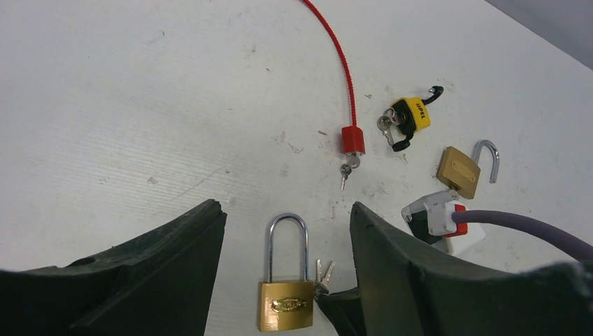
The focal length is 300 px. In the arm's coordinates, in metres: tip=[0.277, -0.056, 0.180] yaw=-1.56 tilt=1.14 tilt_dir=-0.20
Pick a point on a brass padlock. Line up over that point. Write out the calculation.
Brass padlock: pixel (284, 295)
Where the gripper would land: (222, 221)
Offset right in the image ≈ 0.063 m
Offset up in the image ≈ -0.073 m
Image right, in the arm's axes = (cos(yaw), sin(yaw)) = (cos(-1.56), sin(-1.56)) = (0.011, -1.000)
Image up, in the arm's axes = (-sin(yaw), cos(yaw)) = (1.000, 0.011)
Move = offset right * image right + offset up * image up = 0.063 * (0.011, -1.000) + (-0.073) * (1.000, 0.011) = (-0.072, -0.064) m
Goal = tip + move = (0.277, -0.056) + (-0.072, -0.064) = (0.205, -0.120) m
Distance to move = sqrt((-0.072)^2 + (-0.064)^2) = 0.096 m
Lined up before the move (within 0.02 m)? 0.096 >= 0.02, so no
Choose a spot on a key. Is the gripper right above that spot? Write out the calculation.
Key: pixel (347, 168)
Where the gripper would land: (222, 221)
Offset right in the image ≈ 0.145 m
Offset up in the image ≈ 0.066 m
Image right, in the arm's axes = (cos(yaw), sin(yaw)) = (cos(-1.56), sin(-1.56)) = (0.011, -1.000)
Image up, in the arm's axes = (-sin(yaw), cos(yaw)) = (1.000, 0.011)
Move = offset right * image right + offset up * image up = 0.145 * (0.011, -1.000) + 0.066 * (1.000, 0.011) = (0.068, -0.144) m
Goal = tip + move = (0.277, -0.056) + (0.068, -0.144) = (0.345, -0.200) m
Distance to move = sqrt(0.068^2 + (-0.144)^2) = 0.159 m
Lined up (within 0.02 m)? 0.159 >= 0.02, so no
